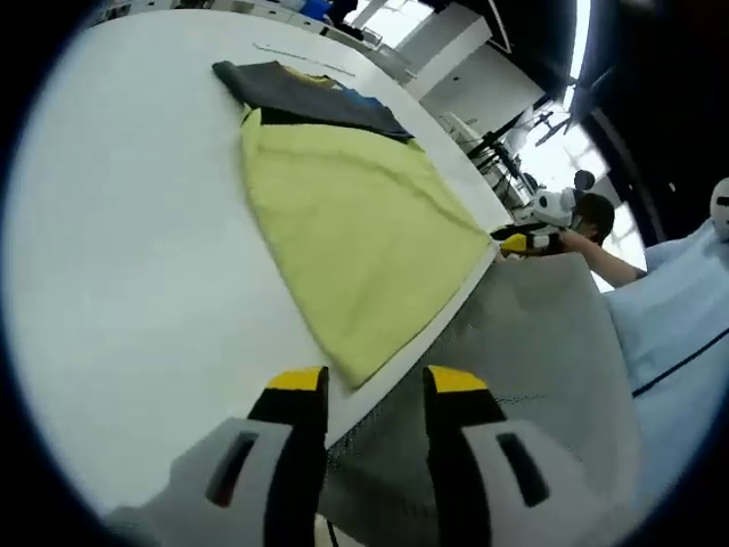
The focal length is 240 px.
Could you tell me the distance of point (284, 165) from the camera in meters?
0.172

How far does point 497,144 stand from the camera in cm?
81.2

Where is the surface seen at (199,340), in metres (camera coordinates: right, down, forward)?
(-0.084, 0.035, 0.089)

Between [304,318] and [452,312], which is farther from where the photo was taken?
[452,312]

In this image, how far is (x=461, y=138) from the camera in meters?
2.072

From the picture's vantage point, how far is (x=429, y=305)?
0.210m

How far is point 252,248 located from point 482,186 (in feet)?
2.350

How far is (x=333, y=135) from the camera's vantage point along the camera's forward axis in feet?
0.792

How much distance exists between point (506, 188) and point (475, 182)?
1596 mm

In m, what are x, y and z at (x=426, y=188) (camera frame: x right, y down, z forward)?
(0.073, -0.111, 0.320)

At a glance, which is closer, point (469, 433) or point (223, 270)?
point (469, 433)

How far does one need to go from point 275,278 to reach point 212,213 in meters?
0.059

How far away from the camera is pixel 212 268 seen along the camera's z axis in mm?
109

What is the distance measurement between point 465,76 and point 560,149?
234.2cm

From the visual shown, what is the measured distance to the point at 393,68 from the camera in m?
2.107

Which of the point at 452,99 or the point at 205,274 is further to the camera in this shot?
the point at 452,99

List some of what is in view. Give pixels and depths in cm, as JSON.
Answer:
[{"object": "dark garment", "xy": [308, 94], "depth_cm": 25.0}, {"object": "yellow-green garment", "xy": [359, 228], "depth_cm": 19.6}]

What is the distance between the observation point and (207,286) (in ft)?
0.337
